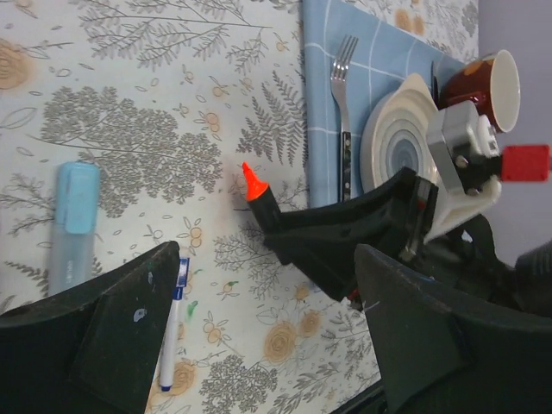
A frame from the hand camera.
Pushing the blue cap at (78, 196) leftward: does that bring it nearer the image centre? Return JSON.

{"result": "no"}

For someone opposite the camera, to bring the blue cap at (78, 196) closer to the orange-red pen cap at (257, 187), should I say move it to your right or left? Return JSON.

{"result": "left"}

